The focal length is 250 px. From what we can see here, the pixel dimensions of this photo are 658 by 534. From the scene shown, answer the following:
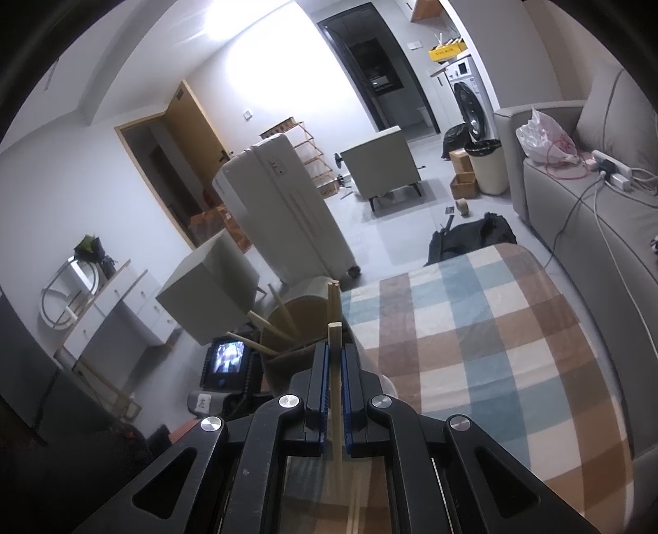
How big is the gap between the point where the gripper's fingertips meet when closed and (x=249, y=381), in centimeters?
19.1

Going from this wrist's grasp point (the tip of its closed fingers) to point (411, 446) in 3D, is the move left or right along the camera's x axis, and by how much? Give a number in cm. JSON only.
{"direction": "right", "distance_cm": 1.9}

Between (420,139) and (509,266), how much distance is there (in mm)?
3363

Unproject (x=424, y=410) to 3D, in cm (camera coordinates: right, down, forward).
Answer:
(11.3, 15.9, 28.0)

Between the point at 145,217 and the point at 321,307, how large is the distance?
2.548 m

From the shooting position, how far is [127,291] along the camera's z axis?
1.326 meters

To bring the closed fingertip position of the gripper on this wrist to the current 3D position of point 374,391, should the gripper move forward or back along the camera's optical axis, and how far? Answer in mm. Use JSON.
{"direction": "back", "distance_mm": 41}

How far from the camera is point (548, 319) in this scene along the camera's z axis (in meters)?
0.268

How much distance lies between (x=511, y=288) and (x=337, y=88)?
262.5 centimetres

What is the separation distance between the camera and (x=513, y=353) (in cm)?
27.0

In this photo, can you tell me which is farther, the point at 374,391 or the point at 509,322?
the point at 509,322

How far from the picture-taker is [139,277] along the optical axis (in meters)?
1.443

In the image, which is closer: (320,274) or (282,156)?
(282,156)

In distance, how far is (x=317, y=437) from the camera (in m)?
0.068

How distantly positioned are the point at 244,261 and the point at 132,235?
1.430 meters

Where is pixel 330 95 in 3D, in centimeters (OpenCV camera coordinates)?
(-5.8, -195.1, 206.1)

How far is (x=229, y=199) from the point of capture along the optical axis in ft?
3.240

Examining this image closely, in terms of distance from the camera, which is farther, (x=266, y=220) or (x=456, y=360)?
(x=266, y=220)

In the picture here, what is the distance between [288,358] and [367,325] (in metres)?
0.221

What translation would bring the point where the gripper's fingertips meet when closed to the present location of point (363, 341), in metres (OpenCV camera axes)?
(0.046, 0.059, 0.292)

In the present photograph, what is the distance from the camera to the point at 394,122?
4.015 meters

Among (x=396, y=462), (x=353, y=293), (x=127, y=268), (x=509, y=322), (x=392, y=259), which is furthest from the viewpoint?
(x=127, y=268)

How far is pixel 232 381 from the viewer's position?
0.896ft

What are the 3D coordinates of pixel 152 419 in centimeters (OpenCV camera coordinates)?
(-109.1, 79.6, 106.2)

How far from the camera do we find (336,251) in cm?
108.2

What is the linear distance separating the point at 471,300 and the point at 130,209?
2651mm

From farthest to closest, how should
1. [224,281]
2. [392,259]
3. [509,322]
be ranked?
[392,259], [224,281], [509,322]
